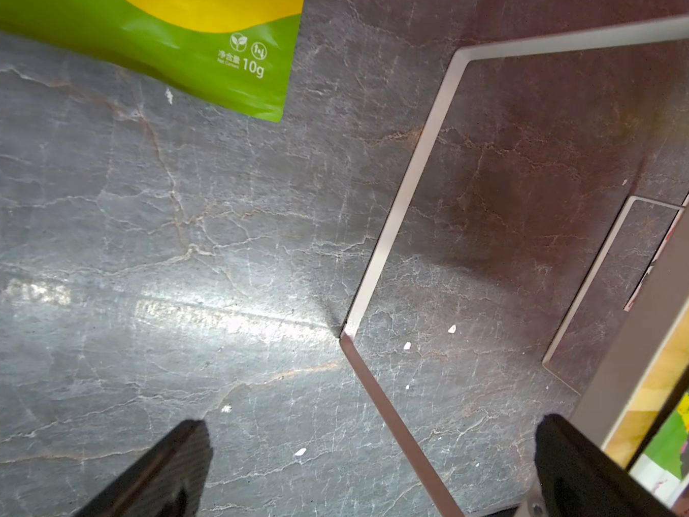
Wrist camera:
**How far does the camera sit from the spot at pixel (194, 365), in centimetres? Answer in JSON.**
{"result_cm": 22.1}

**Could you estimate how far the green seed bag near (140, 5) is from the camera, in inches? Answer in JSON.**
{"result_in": 5.7}

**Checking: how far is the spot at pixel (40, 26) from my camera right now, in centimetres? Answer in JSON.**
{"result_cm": 13.6}

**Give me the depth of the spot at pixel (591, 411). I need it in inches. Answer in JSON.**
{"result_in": 4.3}

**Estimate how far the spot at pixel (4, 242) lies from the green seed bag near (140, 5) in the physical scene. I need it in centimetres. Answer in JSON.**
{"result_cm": 11.4}

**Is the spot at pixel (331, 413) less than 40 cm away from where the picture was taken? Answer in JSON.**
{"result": true}

